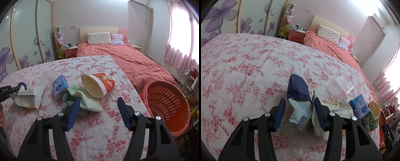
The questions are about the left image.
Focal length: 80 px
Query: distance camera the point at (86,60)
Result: around 419mm
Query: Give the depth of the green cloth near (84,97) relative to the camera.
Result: around 151mm
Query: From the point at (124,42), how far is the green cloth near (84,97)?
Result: around 2477mm
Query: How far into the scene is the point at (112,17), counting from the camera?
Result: around 1750mm
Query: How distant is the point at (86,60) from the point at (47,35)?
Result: around 2050mm
